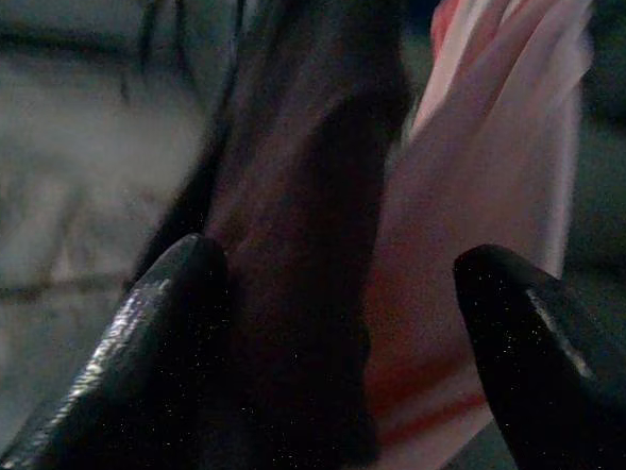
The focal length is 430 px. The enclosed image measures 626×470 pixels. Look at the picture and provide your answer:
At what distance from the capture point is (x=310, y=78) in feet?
0.329

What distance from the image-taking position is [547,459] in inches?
2.60

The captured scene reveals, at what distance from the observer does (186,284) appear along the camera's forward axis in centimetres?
7.7

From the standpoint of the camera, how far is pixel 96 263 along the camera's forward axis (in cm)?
84.8

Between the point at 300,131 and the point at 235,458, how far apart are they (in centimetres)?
6.5

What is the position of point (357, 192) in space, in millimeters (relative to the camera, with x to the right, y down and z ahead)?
(9, -8, 85)

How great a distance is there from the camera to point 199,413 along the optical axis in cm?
7.6

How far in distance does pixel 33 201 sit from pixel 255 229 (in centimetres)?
97.3

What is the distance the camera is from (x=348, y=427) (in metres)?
0.077

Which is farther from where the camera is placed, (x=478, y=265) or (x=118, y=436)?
(x=478, y=265)

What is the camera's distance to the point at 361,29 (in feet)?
0.310

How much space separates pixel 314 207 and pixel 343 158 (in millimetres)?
11

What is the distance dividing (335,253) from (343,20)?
0.055 meters

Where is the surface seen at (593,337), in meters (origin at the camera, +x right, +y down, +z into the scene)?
(0.041, 0.015, 0.064)

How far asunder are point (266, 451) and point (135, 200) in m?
0.991

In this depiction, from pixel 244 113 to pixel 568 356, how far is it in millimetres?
115

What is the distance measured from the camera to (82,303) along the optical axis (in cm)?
79.4

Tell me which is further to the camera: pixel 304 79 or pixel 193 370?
pixel 304 79

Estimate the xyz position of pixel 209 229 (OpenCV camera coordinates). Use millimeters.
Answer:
(-32, -2, 133)

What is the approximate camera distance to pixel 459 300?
3.85 inches
